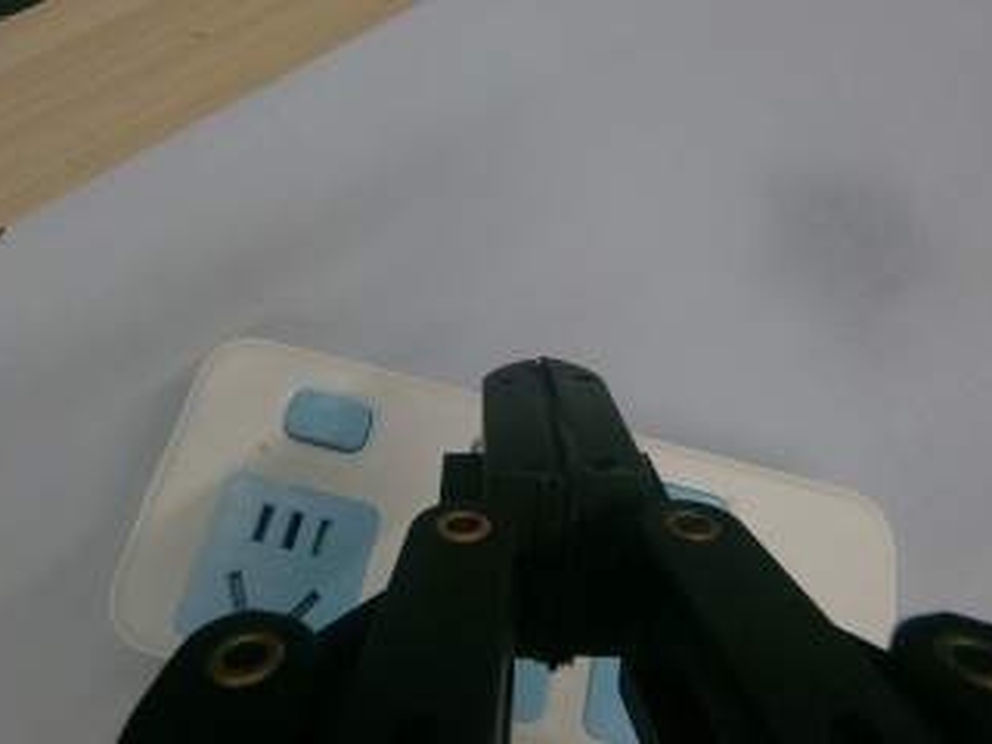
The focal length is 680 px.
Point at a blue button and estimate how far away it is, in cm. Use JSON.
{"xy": [330, 420], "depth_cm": 15.1}
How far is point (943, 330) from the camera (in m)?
0.212
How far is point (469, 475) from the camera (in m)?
0.089
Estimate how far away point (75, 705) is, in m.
0.153
